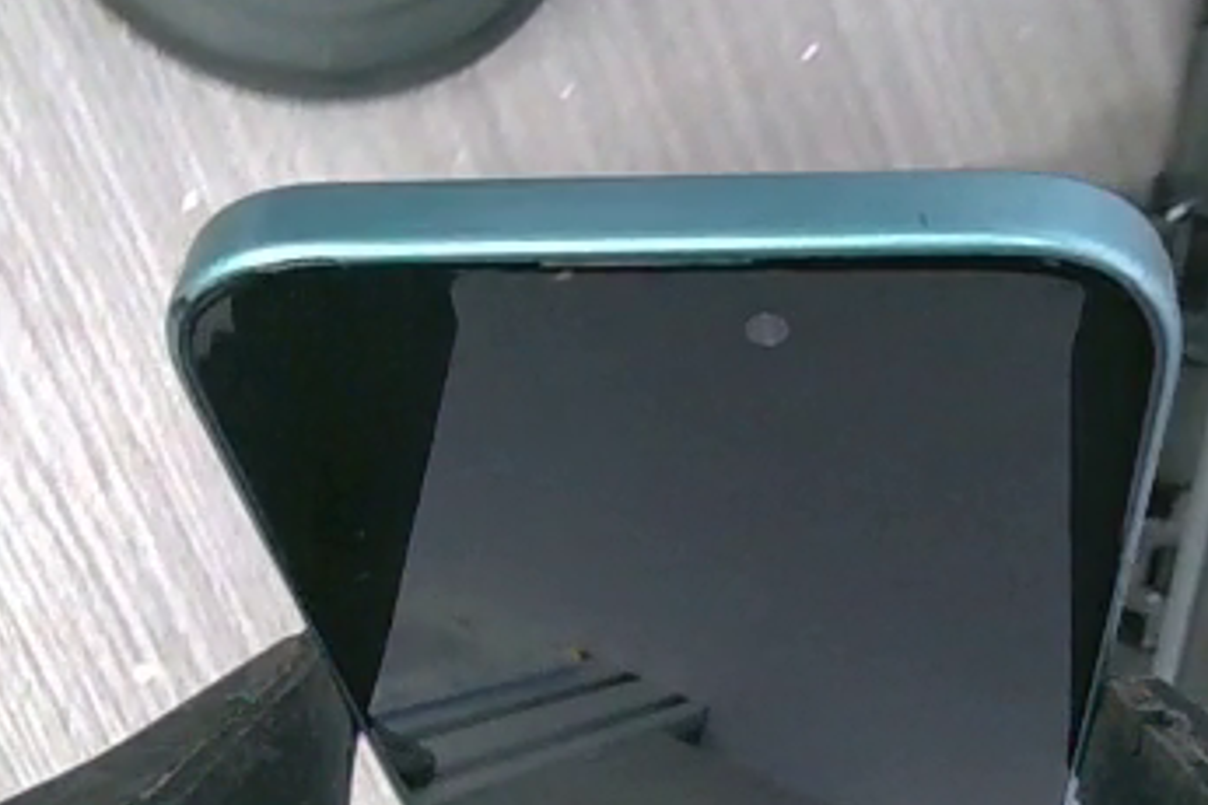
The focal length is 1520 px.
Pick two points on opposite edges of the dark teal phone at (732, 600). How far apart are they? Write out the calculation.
Actual size ≈ 6.9 cm
Endpoints: (299, 600), (1115, 600)
Size in the image = 1115 - 299 = 816 px
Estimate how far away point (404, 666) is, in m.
0.136
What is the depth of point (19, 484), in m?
0.298
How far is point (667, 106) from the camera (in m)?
0.320
